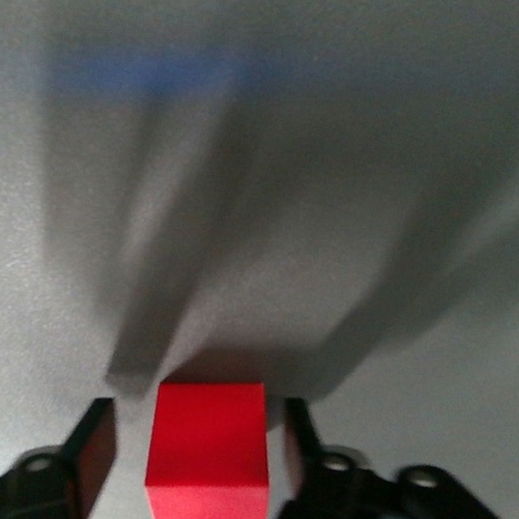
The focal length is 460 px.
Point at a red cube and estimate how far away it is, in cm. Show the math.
Location: (207, 477)
Opposite edges: (149, 460), (267, 460)
Apparent size = 267 - 149 = 118 px
Real size ≈ 3.2 cm
Depth = focal length · real size / apparent size = 460 · 3.2 / 118 = 12.5 cm
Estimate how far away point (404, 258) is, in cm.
11.6
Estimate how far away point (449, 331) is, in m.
0.132
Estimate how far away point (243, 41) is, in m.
0.086
